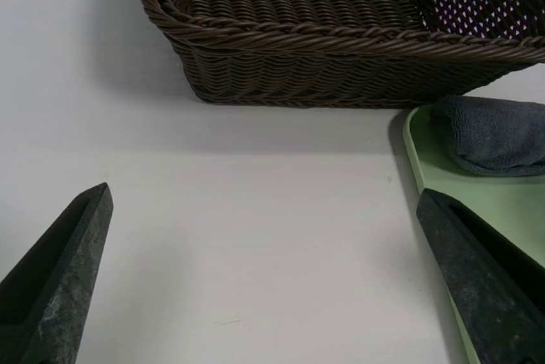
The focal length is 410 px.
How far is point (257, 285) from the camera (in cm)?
27.1
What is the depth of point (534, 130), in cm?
29.9
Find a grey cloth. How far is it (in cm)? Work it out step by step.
Pixel: (519, 135)
Edges: (516, 177), (524, 101)
Size in the image = √((524 − 516)² + (177 − 101)²) = 76 px
Real size ≈ 5.8 cm
Distance from the camera = focal length × real size ÷ size in the image = 410 × 5.8 ÷ 76 = 31.3 cm
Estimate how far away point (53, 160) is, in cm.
30.0
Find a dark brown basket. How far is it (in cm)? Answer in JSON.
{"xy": [353, 63], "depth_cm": 28.0}
